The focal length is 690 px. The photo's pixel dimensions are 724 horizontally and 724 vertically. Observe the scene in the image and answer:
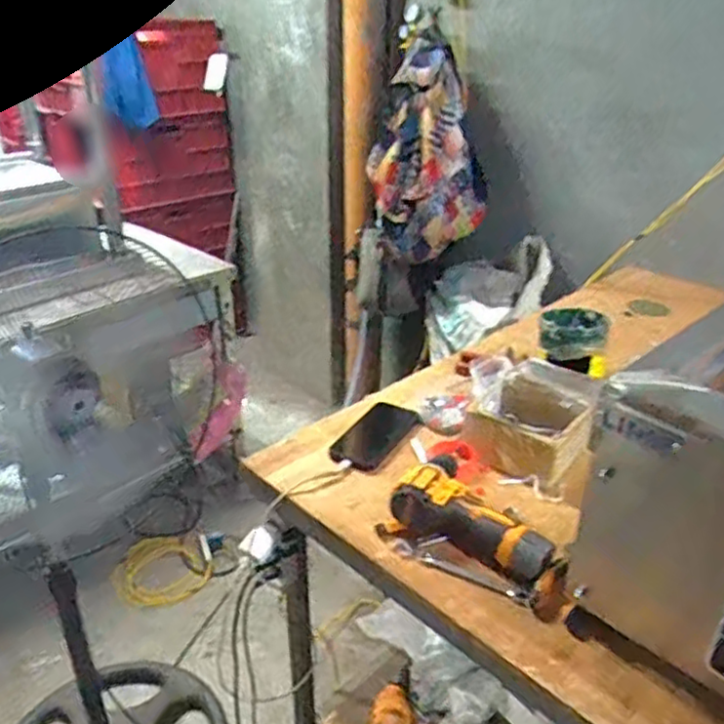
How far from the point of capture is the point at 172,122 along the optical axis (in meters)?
2.431

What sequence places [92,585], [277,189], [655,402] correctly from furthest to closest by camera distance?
[277,189], [92,585], [655,402]

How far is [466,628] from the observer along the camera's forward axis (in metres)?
0.761

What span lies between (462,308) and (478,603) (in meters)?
1.095

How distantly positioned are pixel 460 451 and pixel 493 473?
0.057 metres

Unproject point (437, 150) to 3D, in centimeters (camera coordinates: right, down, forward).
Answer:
(18.4, -51.3, 166.7)

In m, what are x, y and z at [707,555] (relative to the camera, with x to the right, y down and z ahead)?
(0.347, 0.194, 0.688)

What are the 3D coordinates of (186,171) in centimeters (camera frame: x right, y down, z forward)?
(-65.3, -71.2, 255.9)

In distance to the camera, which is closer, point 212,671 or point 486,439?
point 486,439

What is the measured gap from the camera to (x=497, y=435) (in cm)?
98.1

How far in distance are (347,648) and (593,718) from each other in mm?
1071

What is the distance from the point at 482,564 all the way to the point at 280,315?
1.875 m

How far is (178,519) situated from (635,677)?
1567 mm

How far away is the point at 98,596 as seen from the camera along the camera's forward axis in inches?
70.64

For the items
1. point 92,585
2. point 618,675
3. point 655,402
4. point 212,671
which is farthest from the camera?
point 92,585

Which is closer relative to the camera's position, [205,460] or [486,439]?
[486,439]

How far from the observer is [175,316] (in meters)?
1.936

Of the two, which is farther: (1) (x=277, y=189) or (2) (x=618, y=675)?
(1) (x=277, y=189)

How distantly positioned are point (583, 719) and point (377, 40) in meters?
1.717

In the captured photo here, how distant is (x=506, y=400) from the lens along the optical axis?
42.02 inches

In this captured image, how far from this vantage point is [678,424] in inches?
23.67

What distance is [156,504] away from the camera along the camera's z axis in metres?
1.995
